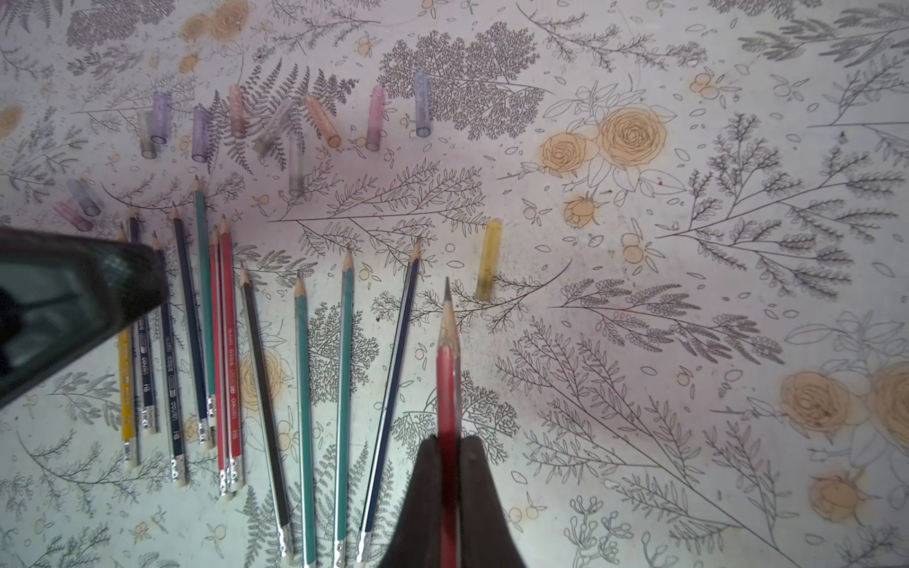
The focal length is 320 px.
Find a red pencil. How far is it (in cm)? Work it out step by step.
Location: (235, 468)
Endpoints: (223, 216), (236, 490)
Size in pixels = √((236 - 223)² + (490 - 216)²) = 274 px
True size ≈ 18.4 cm
Distance from the camera = focal length × true size / size in pixels = 320 × 18.4 / 274 = 21.5 cm
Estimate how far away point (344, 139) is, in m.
0.25
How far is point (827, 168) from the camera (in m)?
0.18
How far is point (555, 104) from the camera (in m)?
0.22
